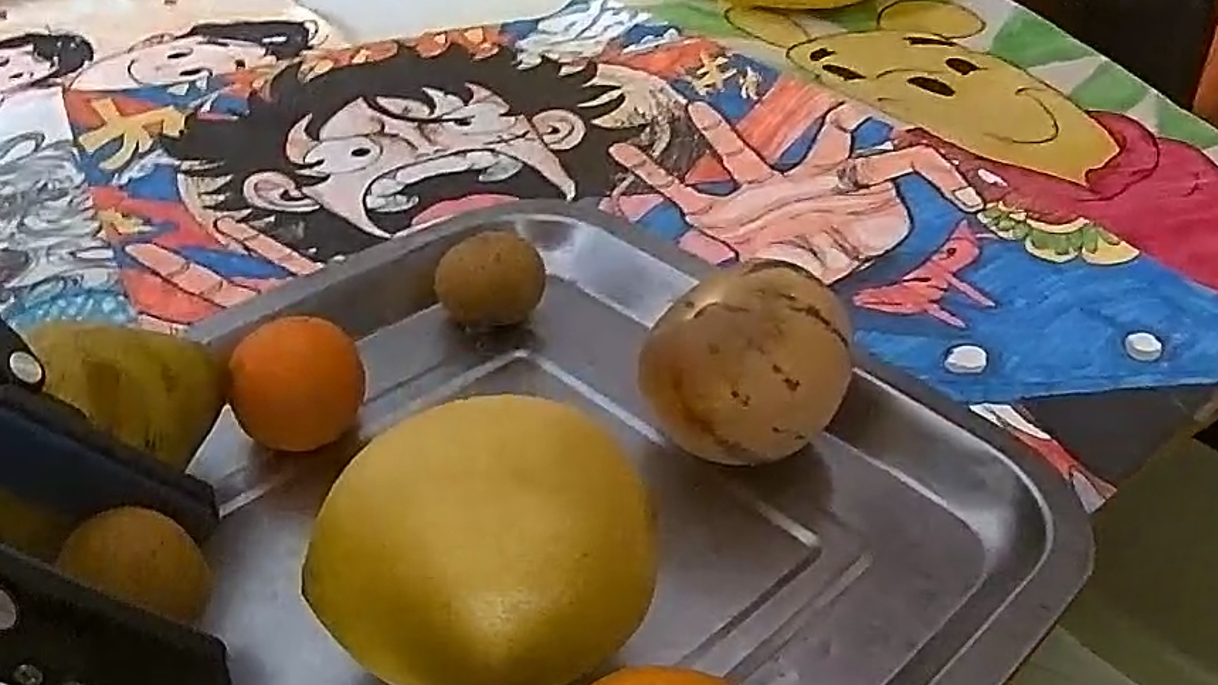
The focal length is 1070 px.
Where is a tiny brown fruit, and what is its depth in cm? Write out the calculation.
Location: (489, 278)
Edges: (432, 292), (545, 269)
Span in the image = √((545 − 432)² + (292 − 269)²) = 115 px
Actual span ≈ 3.1 cm
Depth = focal length × actual span ÷ span in the image = 1070 × 3.1 ÷ 115 = 28.8 cm
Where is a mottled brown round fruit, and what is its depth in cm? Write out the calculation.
Location: (747, 360)
Edges: (674, 442), (827, 289)
Span in the image = √((827 − 674)² + (442 − 289)²) = 216 px
Actual span ≈ 4.8 cm
Depth = focal length × actual span ÷ span in the image = 1070 × 4.8 ÷ 216 = 23.8 cm
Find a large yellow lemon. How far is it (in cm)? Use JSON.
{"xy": [482, 548], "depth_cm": 16.5}
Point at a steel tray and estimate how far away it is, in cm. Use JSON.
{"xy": [949, 543], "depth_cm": 23.7}
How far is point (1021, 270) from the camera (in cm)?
30.2
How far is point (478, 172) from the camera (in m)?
0.357
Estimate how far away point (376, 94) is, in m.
0.398
